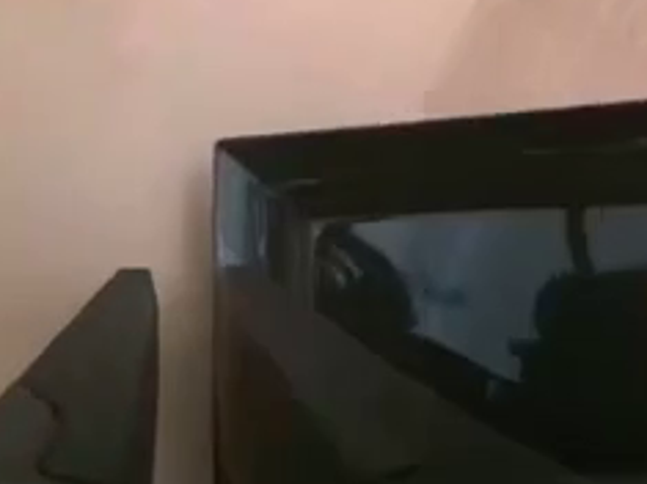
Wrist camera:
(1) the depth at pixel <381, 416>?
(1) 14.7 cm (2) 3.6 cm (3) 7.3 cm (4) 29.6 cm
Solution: 3
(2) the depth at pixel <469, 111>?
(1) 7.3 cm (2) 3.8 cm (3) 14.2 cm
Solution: 3
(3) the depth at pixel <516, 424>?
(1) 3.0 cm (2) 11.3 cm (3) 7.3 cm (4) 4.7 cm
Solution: 2
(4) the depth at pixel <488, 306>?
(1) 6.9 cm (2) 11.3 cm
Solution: 2
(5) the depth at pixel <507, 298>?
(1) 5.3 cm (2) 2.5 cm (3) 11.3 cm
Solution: 3
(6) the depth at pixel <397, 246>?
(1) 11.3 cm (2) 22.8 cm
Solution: 1
